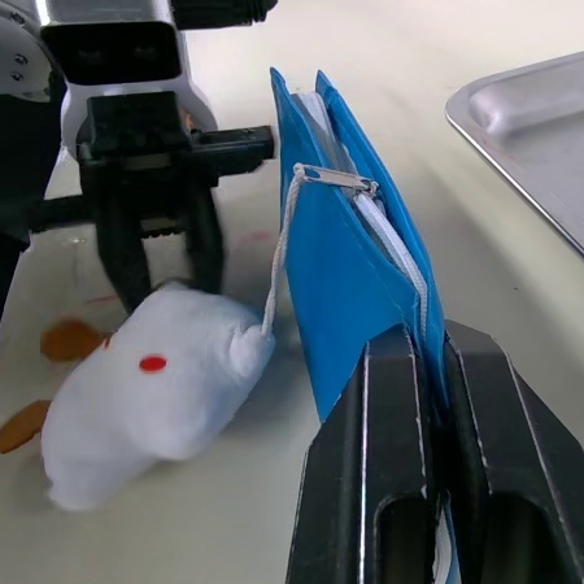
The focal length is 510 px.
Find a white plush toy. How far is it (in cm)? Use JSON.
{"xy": [157, 386], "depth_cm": 15.4}
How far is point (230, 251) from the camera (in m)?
0.242
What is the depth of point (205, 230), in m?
0.205
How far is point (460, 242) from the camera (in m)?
0.225
